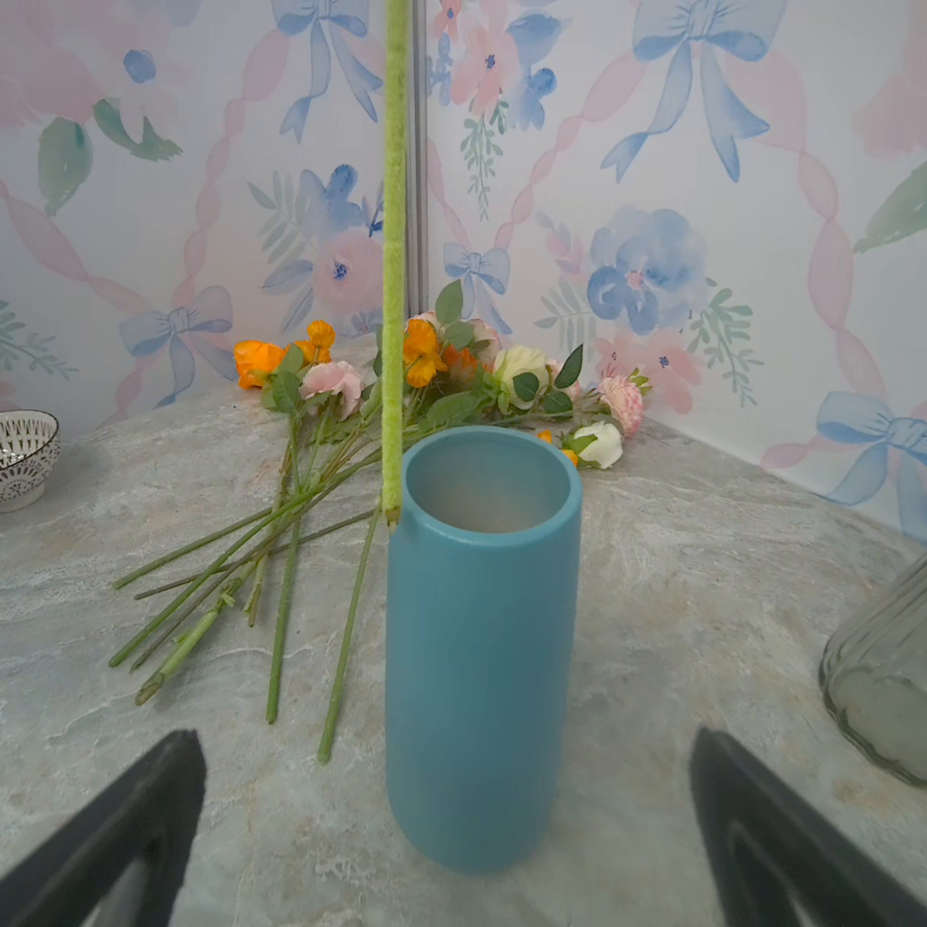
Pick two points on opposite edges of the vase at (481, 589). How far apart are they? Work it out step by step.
Real size ≈ 22.0 cm
Edge pixels: (464, 871), (491, 427)
Size in pixels = √((491 - 464)² + (871 - 427)²) = 445 px
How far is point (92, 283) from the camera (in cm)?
59.6
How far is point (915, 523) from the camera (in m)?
0.508
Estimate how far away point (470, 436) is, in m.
0.220
